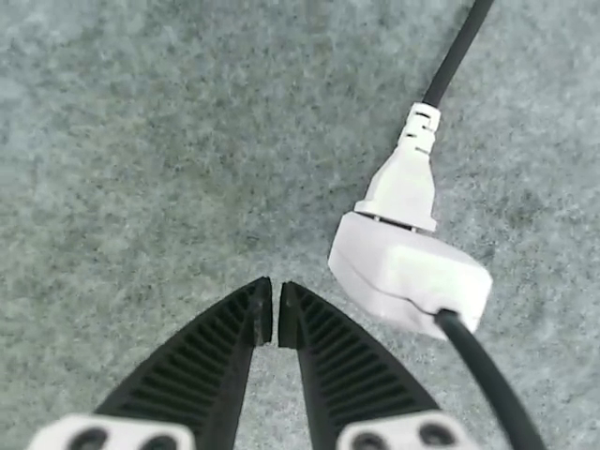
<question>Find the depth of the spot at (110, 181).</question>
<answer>133 mm</answer>
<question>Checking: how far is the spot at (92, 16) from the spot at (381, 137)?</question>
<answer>95 mm</answer>
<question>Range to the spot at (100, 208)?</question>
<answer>133 mm</answer>
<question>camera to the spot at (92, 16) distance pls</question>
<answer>125 mm</answer>
